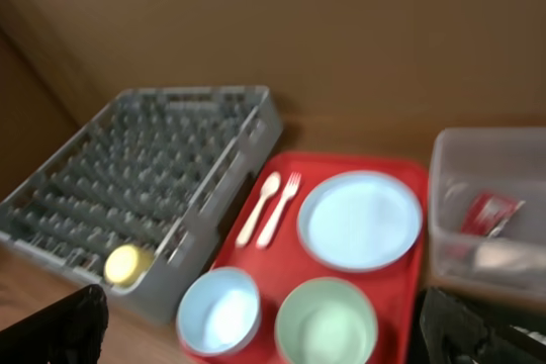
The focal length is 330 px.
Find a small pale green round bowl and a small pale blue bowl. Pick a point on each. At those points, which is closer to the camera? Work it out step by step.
Small pale green round bowl: pixel (326, 319), depth ≈ 42.7 cm
Small pale blue bowl: pixel (218, 312), depth ≈ 48.8 cm
Comparison: 42.7 < 48.8
Answer: small pale green round bowl
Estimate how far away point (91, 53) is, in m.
0.890
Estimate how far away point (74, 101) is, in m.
0.989
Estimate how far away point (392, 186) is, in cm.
53.5
